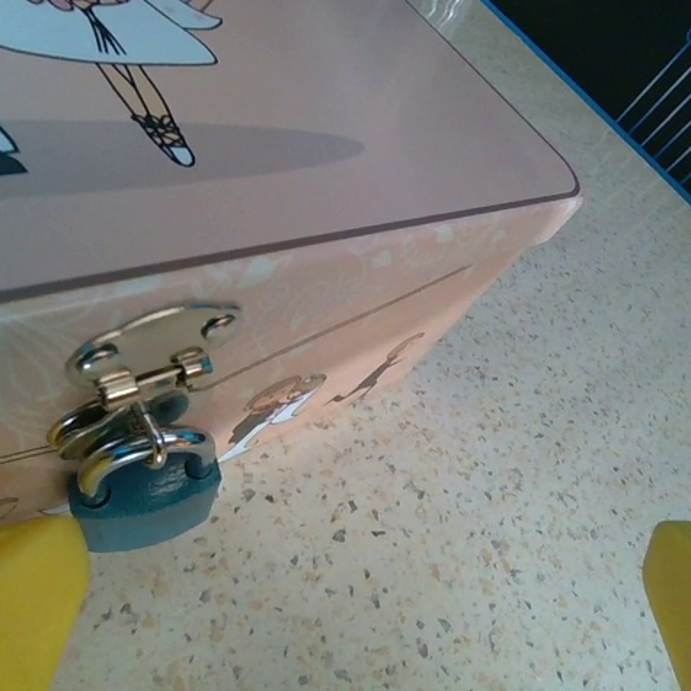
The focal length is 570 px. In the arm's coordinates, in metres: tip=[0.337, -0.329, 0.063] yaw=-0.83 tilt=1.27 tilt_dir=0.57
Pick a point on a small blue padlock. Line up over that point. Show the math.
Small blue padlock: at (146, 495)
Going straight down, the gripper lands at: (257, 631)
Gap right in the picture ≈ -0.034 m
Gap up in the picture ≈ 0.007 m
Picture right, in the arm's axes = (cos(yaw), sin(yaw)) = (cos(-0.83), sin(-0.83)) = (0.675, -0.738)
Picture up, in the arm's axes = (-sin(yaw), cos(yaw)) = (0.738, 0.675)
Move = gap right × picture right + gap up × picture up = -0.034 × (0.675, -0.738) + 0.007 × (0.738, 0.675) = (-0.018, 0.030) m
Goal = tip + move = (0.337, -0.329) + (-0.018, 0.030) = (0.319, -0.299) m
Length of the move = √((-0.018)² + 0.030²) = 0.035 m
Already lined up (within 0.02 m)? 0.035 ≥ 0.02, so no
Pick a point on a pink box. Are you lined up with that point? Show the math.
Pink box: at (255, 138)
Going straight down, the gripper lands at: (257, 631)
Gap right in the picture ≈ -0.039 m
Gap up in the picture ≈ 0.042 m
Picture right, in the arm's axes = (cos(yaw), sin(yaw)) = (cos(-0.83), sin(-0.83)) = (0.675, -0.738)
Picture up, in the arm's axes = (-sin(yaw), cos(yaw)) = (0.738, 0.675)
Move = gap right × picture right + gap up × picture up = -0.039 × (0.675, -0.738) + 0.042 × (0.738, 0.675) = (0.005, 0.057) m
Goal = tip + move = (0.337, -0.329) + (0.005, 0.057) = (0.342, -0.272) m
Length of the move = √(0.005² + 0.057²) = 0.057 m
Lined up (within 0.02 m)? 0.057 ≥ 0.02, so no
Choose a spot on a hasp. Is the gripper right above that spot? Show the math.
Hasp: at (146, 364)
Going straight down, the gripper lands at: (257, 631)
Gap right in the picture ≈ -0.042 m
Gap up in the picture ≈ 0.009 m
Picture right, in the arm's axes = (cos(yaw), sin(yaw)) = (cos(-0.83), sin(-0.83)) = (0.675, -0.738)
Picture up, in the arm's axes = (-sin(yaw), cos(yaw)) = (0.738, 0.675)
Move = gap right × picture right + gap up × picture up = -0.042 × (0.675, -0.738) + 0.009 × (0.738, 0.675) = (-0.022, 0.037) m
Goal = tip + move = (0.337, -0.329) + (-0.022, 0.037) = (0.315, -0.292) m
Length of the move = √((-0.022)² + 0.037²) = 0.043 m
Lined up (within 0.02 m)? 0.043 ≥ 0.02, so no
